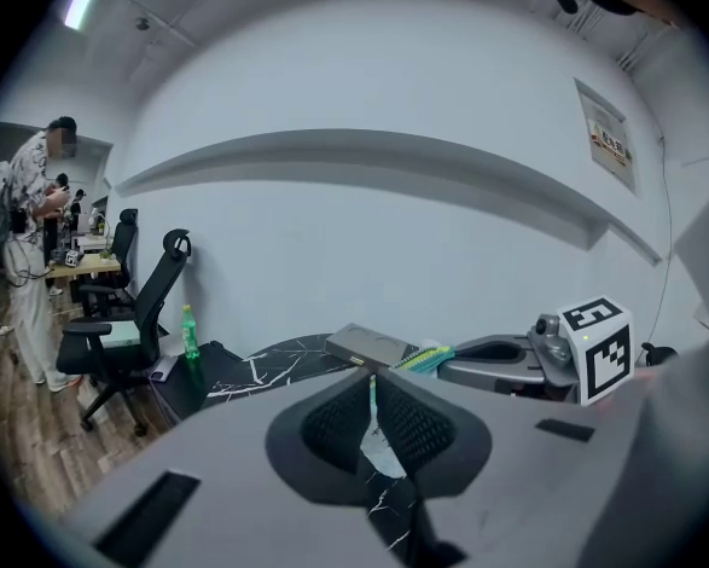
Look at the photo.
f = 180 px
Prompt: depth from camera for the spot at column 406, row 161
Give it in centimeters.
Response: 63.4

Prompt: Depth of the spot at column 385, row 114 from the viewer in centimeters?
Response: 47.8

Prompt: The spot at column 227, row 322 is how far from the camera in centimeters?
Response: 96.6

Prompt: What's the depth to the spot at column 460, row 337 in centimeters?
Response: 66.7

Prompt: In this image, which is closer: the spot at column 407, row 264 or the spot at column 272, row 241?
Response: spot at column 407, row 264

